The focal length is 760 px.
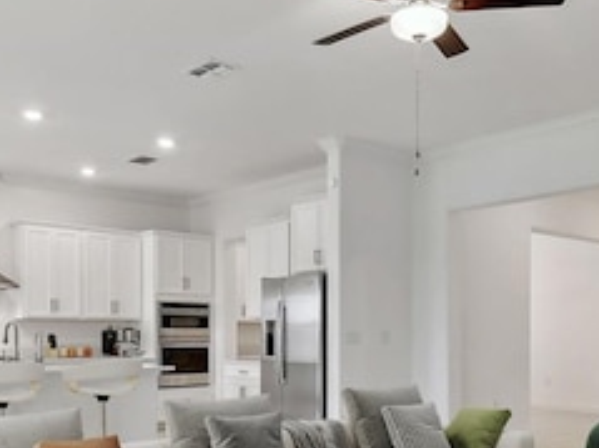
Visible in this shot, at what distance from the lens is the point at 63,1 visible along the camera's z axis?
4.12 meters

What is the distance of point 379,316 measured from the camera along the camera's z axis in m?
6.88

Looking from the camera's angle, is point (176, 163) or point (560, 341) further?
point (560, 341)

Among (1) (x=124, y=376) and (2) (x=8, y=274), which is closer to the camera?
(1) (x=124, y=376)

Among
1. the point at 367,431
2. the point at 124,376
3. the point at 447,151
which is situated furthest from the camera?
the point at 447,151

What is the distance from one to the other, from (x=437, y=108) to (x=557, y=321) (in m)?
5.98

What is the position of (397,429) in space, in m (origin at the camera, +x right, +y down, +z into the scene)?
(0.58, 1.22, 4.35)

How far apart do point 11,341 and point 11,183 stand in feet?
5.49

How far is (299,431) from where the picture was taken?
4043 millimetres

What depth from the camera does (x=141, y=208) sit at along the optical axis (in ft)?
30.9

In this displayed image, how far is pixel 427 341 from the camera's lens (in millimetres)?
6993

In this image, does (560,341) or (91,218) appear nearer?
(91,218)

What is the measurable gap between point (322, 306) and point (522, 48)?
9.92 ft

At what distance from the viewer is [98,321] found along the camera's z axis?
29.0 feet

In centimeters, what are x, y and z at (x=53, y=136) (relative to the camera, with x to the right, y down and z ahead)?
(-207, -70, 683)

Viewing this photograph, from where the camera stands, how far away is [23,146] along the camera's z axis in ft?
23.6

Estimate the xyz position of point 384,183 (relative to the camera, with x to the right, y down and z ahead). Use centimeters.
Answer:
(80, -34, 709)

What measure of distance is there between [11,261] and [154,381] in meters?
2.71

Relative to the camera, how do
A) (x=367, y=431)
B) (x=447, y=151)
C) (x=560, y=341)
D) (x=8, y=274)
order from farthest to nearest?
(x=560, y=341) → (x=8, y=274) → (x=447, y=151) → (x=367, y=431)

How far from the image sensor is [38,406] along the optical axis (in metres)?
5.86

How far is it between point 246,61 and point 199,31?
52 cm

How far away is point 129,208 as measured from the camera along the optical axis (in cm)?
930

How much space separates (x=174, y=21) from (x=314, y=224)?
318 cm
